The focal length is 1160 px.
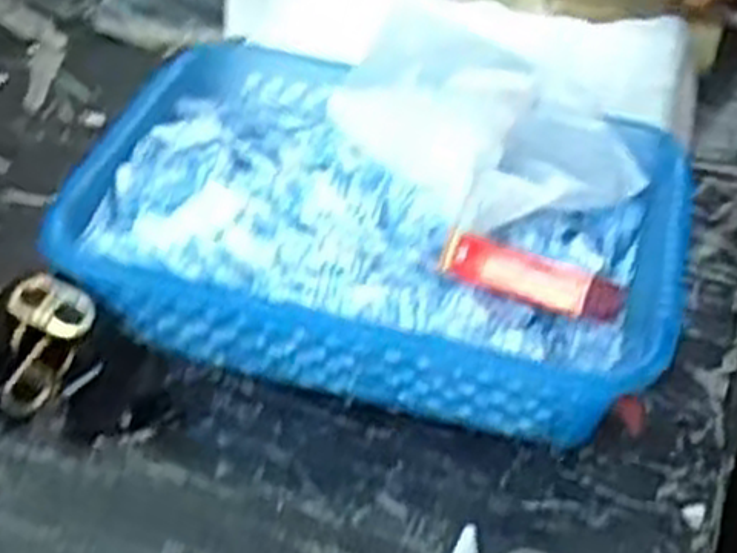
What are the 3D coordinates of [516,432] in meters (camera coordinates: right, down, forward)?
(0.078, 0.081, 0.606)

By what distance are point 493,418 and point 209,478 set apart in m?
0.149

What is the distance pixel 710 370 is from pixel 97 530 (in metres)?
0.353

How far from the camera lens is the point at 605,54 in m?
0.832

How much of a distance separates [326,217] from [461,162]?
0.086 m

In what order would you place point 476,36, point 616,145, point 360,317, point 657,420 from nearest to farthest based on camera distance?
point 360,317 < point 657,420 < point 616,145 < point 476,36

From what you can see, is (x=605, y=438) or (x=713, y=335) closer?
(x=605, y=438)

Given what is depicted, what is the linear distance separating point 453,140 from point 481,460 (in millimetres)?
188

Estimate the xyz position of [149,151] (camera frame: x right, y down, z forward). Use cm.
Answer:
(-12.8, -7.3, 67.7)

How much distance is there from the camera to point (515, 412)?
1.953ft

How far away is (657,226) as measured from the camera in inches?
27.92

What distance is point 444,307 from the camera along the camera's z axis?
62.2 cm

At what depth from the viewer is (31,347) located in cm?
59.9

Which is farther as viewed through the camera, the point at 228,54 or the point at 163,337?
the point at 228,54

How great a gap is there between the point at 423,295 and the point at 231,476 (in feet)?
0.462

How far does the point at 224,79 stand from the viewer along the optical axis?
0.767 meters

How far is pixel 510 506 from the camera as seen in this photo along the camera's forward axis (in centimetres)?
59.1

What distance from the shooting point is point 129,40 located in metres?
0.919

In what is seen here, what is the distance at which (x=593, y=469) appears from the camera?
0.612m

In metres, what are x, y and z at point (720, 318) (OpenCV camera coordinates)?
(0.218, 0.026, 0.710)

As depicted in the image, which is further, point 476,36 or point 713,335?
point 476,36

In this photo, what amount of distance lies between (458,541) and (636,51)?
42.2 centimetres

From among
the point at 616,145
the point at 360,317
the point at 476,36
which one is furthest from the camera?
the point at 476,36
